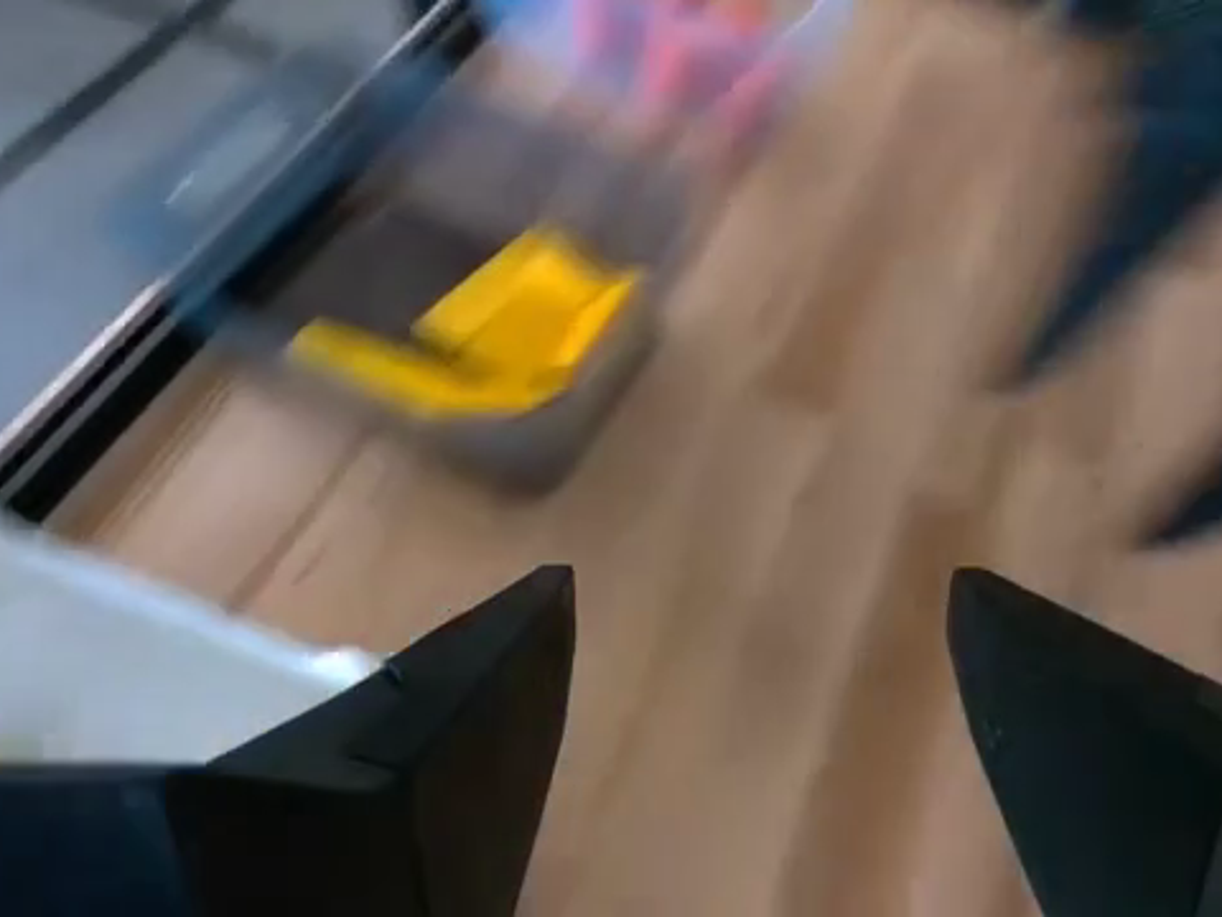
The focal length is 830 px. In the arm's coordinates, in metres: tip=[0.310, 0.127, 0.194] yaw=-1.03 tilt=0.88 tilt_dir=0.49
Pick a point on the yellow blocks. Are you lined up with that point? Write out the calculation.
Yellow blocks: at (479, 332)
Going straight down, the gripper lands at: (702, 819)
Error right in the image ≈ -0.096 m
Error up in the image ≈ 0.191 m
Image right, in the arm's axes = (cos(yaw), sin(yaw)) = (cos(-1.03), sin(-1.03)) = (0.515, -0.857)
Image up, in the arm's axes = (-sin(yaw), cos(yaw)) = (0.857, 0.515)
Move = error right × image right + error up × image up = -0.096 × (0.515, -0.857) + 0.191 × (0.857, 0.515) = (0.114, 0.181) m
Goal = tip + move = (0.310, 0.127) + (0.114, 0.181) = (0.424, 0.308) m
Distance to move = √(0.114² + 0.181²) = 0.214 m
Lined up (within 0.02 m)? 0.214 ≥ 0.02, so no
